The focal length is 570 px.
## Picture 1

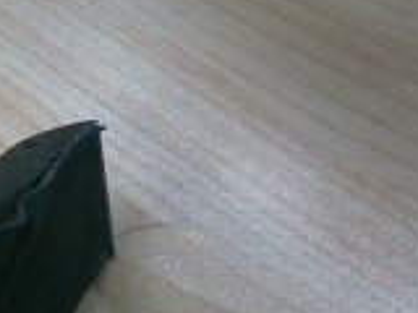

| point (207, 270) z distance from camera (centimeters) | 10 |
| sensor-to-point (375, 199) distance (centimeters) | 10 |
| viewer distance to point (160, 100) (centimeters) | 11 |
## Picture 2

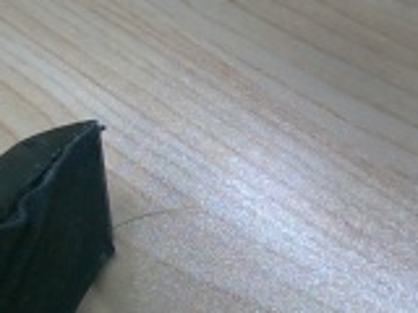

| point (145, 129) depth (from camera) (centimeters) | 11 |
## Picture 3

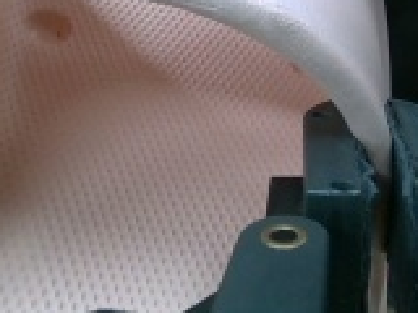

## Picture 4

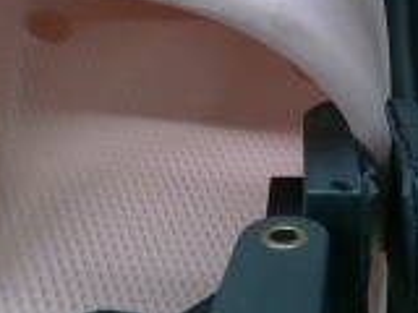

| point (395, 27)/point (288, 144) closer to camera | point (288, 144) |
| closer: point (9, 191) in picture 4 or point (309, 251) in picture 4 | point (309, 251) in picture 4 |
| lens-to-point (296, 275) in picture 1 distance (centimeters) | 10 |
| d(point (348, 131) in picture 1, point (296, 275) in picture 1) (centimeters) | 3 |
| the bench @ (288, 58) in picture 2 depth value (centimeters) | 11 |
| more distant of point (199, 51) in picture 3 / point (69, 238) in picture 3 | point (199, 51) in picture 3 |
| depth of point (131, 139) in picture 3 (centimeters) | 18 |
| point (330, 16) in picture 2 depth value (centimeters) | 12 |
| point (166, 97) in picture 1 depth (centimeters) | 11 |
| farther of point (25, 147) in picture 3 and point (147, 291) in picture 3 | point (25, 147) in picture 3 |
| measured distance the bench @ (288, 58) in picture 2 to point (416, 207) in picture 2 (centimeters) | 4 |
